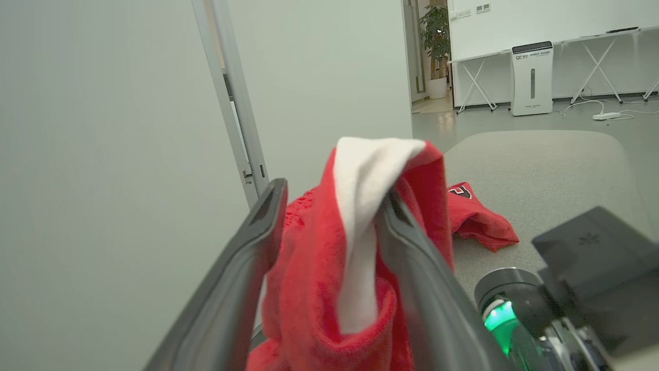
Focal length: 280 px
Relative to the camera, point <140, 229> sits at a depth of 0.530 m.
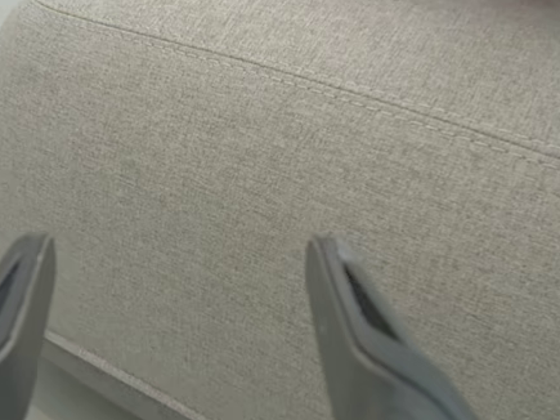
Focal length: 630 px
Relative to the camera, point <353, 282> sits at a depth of 0.101 m.
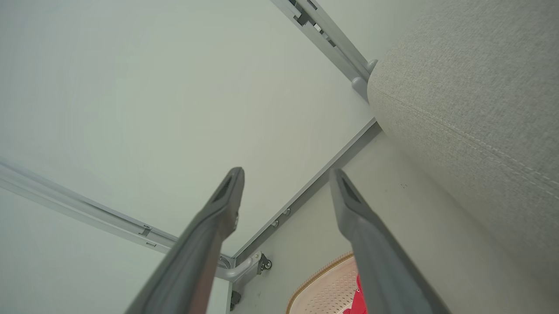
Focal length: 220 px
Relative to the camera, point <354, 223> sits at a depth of 0.080 m.
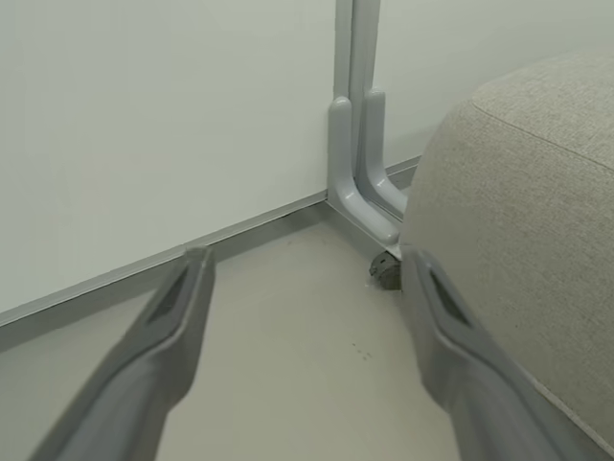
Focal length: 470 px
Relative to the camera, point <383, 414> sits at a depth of 0.552 m.
